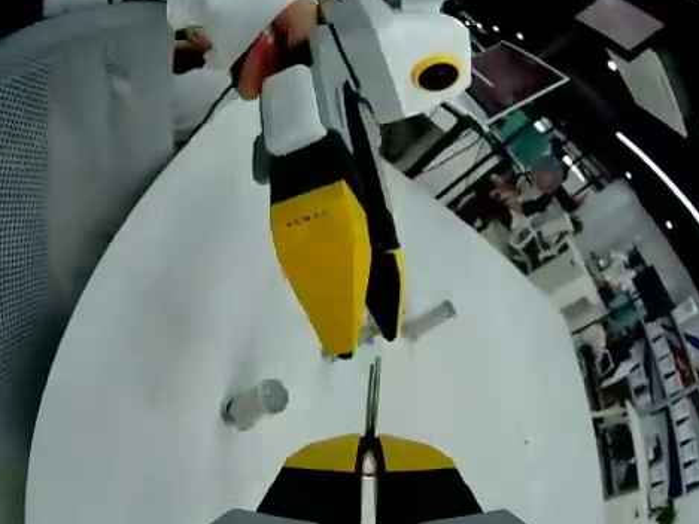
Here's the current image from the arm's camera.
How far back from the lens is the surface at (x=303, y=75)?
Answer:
About 9.3 centimeters
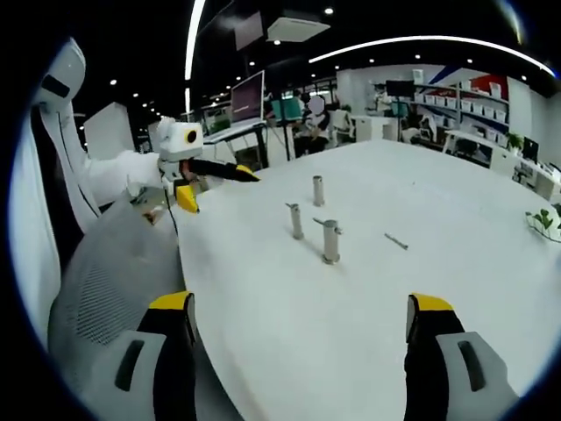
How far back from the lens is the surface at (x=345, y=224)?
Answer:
About 33.3 centimeters
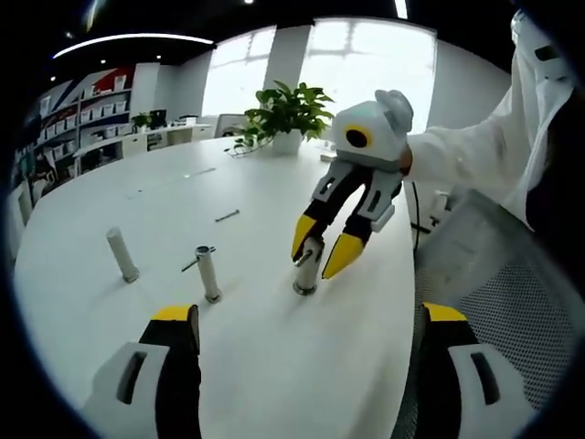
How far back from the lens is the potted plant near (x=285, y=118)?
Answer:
About 75.1 centimeters
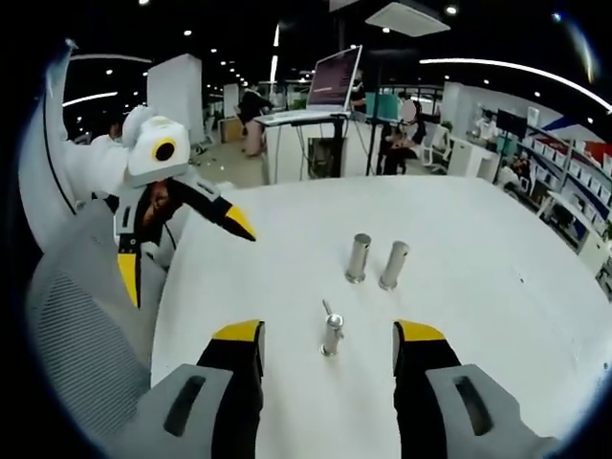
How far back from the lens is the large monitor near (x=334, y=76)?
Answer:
About 55.4 centimeters
